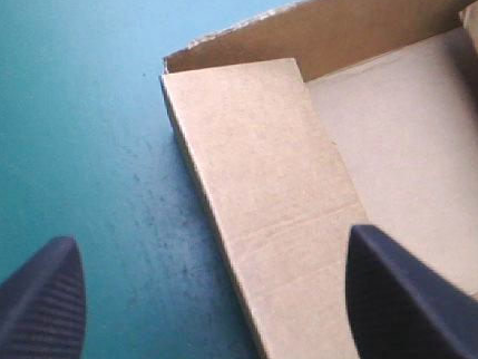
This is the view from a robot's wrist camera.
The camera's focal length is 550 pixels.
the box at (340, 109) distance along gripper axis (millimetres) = 273
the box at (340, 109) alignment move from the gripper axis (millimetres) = right 95 / down 57
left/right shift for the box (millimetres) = right 95
